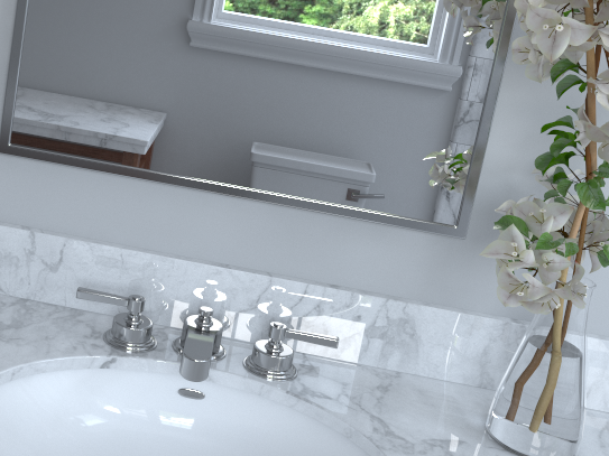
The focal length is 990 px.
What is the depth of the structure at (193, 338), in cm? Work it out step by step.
Edge pixels: (107, 343), (336, 338)
True span ~ 32.9 cm
Span in the image = sqrt((336 - 107)**2 + (343 - 338)**2) = 229 px
Distance = focal length * true span / span in the image = 990 * 32.9 / 229 = 142.2 cm
